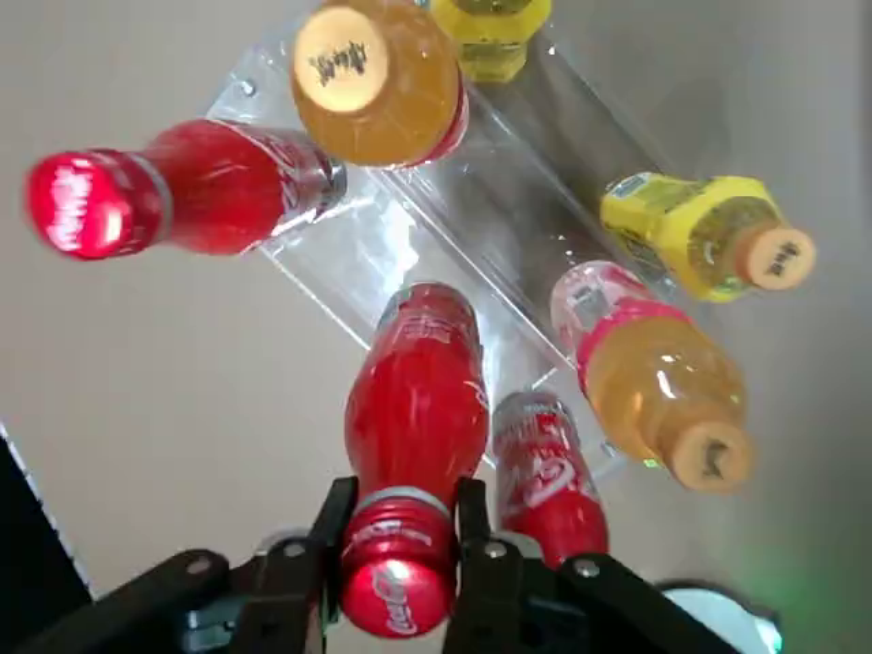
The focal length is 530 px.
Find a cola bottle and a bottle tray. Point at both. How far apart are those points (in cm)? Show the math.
Cola bottle: pixel (416, 408), depth ~ 16.6 cm
Bottle tray: pixel (478, 206), depth ~ 45.2 cm
Gap across the image ~ 13.9 cm
Depth gap = 45.2 - 16.6 = 28.6 cm
Total distance = sqrt(gap across the image**2 + depth gap**2) = sqrt(13.9**2 + 28.6**2) = 31.8 cm
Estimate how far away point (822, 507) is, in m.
0.520
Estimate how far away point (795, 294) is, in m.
0.457
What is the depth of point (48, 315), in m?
0.513
